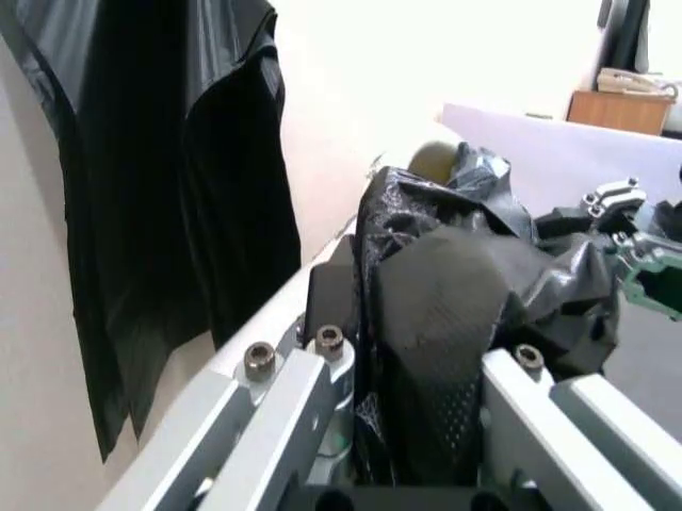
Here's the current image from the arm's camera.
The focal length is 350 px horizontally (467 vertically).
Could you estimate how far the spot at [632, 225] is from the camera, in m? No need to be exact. Looks like 0.27 metres.
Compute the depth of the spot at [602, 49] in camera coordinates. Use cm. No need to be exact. The spot at [602, 49] sits about 126 centimetres away.
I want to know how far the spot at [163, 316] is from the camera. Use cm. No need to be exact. Roughly 34 centimetres.
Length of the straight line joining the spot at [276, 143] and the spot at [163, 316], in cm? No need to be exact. I get 17 centimetres.
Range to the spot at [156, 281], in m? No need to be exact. 0.31 metres, roughly.
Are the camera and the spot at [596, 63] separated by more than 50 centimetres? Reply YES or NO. YES
